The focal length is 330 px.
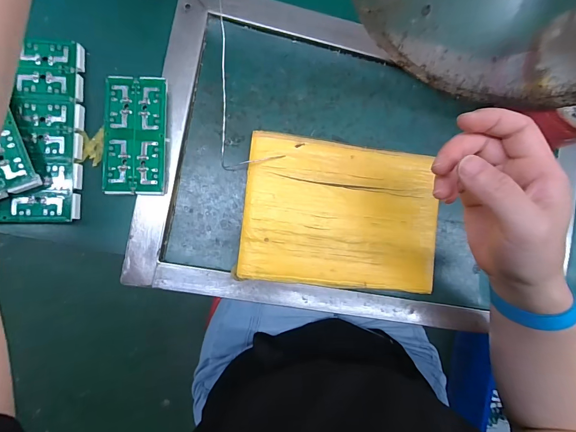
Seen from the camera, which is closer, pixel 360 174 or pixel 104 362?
pixel 360 174

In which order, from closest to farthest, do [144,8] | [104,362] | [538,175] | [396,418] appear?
1. [538,175]
2. [396,418]
3. [144,8]
4. [104,362]

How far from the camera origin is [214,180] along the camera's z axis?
325mm

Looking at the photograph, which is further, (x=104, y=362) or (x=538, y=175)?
(x=104, y=362)

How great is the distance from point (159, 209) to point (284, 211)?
0.386 ft

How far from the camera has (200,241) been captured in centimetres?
32.0

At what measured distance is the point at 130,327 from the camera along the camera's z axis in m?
1.065

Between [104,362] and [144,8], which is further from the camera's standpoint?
[104,362]

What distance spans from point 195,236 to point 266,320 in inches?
8.12

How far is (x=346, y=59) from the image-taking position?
342 millimetres

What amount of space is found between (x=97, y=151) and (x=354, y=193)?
244 mm

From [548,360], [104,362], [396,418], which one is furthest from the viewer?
[104,362]

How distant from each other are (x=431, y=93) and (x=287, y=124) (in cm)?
16.4

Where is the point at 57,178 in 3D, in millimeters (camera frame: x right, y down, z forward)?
(-200, -33, 294)

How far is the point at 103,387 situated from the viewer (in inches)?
40.76

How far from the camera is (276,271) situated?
0.312m

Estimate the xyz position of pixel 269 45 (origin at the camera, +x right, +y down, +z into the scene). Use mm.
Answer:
(-18, -172, 334)

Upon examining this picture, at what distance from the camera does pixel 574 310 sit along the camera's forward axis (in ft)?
0.757

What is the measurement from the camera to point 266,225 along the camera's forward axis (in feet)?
1.030

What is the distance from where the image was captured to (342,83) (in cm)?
34.3

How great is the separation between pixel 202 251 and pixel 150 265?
1.88 inches

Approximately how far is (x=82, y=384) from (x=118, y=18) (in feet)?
3.601

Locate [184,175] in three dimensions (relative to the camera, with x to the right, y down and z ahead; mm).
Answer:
(-99, -39, 320)
